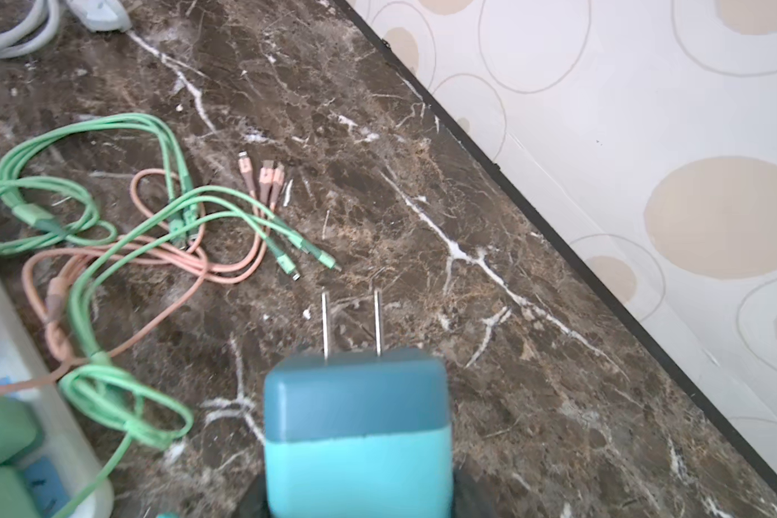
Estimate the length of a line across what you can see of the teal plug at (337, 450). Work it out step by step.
Actual size ≈ 4.0 cm
Opposite edges: (265, 453), (451, 447)
Apparent size = √((451 − 265)² + (453 − 447)²) = 186 px
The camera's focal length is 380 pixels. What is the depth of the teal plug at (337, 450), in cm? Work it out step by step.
Depth = focal length × actual size ÷ apparent size = 380 × 4.0 ÷ 186 = 8.2 cm
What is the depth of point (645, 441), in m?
0.328
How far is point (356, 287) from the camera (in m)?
0.312
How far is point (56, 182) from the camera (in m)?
0.271
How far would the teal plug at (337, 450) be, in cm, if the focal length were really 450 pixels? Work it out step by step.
Depth = focal length × actual size ÷ apparent size = 450 × 4.0 ÷ 186 = 9.7 cm
